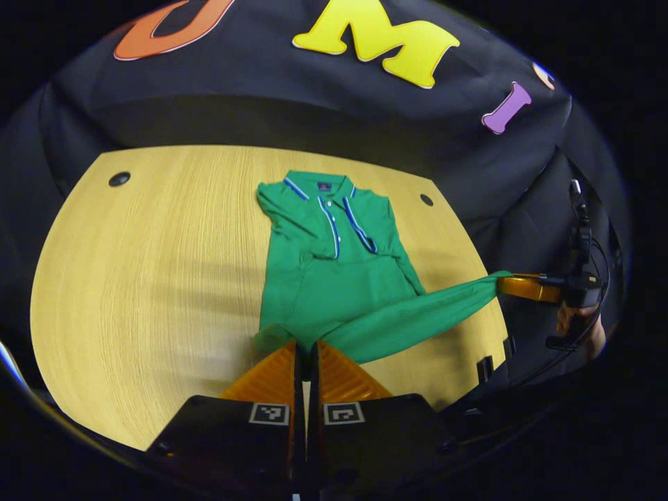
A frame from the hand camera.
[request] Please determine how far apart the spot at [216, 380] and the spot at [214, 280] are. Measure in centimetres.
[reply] 17.5 centimeters.
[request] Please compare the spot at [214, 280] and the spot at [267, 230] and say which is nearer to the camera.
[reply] The spot at [214, 280].
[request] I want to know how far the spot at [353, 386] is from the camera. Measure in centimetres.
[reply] 9.0 centimeters.
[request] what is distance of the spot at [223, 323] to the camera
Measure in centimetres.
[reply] 27.9 centimeters.
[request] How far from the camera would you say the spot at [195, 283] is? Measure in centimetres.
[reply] 29.5 centimeters.
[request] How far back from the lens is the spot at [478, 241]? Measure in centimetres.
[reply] 86.6 centimeters.
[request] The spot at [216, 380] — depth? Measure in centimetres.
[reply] 22.7 centimeters.
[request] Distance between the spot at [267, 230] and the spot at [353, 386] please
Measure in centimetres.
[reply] 35.9 centimeters.
